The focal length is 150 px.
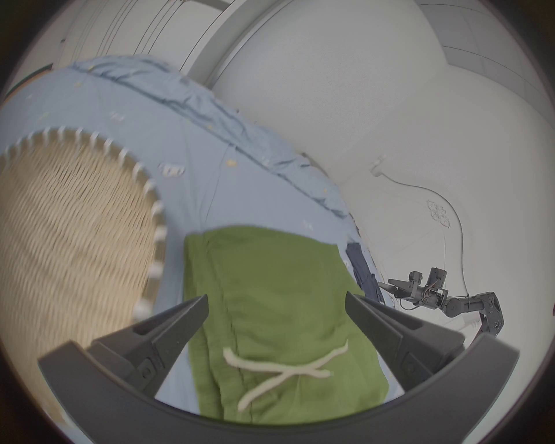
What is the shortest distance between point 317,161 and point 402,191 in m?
1.025

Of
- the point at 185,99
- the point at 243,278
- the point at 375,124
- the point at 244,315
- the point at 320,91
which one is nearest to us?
the point at 244,315

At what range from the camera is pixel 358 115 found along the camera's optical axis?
1.286m

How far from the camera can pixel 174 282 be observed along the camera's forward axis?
0.473 feet

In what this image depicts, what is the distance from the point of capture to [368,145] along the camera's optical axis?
133.2 cm

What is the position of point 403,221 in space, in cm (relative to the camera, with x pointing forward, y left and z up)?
(83.6, -86.1, 0.4)

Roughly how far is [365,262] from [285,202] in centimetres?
56.5

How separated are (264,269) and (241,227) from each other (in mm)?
79

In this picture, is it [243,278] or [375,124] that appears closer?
[243,278]

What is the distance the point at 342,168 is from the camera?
1.537 meters

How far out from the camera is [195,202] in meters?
0.233

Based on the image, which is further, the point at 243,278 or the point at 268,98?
the point at 268,98

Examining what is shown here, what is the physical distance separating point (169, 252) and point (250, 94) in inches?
59.64

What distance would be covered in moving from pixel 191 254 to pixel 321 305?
0.249m

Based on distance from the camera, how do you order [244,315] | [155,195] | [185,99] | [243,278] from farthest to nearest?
[185,99] → [243,278] → [244,315] → [155,195]

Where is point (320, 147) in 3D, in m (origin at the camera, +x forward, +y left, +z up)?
(1.550, -0.487, 0.841)

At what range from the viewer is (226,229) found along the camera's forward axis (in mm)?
222

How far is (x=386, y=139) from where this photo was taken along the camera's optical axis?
1159mm

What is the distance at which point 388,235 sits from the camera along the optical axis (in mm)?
895

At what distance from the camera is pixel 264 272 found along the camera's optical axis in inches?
8.94

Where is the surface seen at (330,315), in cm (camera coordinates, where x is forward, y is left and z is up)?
(26.0, -10.5, -18.6)

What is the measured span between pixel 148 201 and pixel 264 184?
344mm

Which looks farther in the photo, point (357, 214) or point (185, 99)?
point (357, 214)
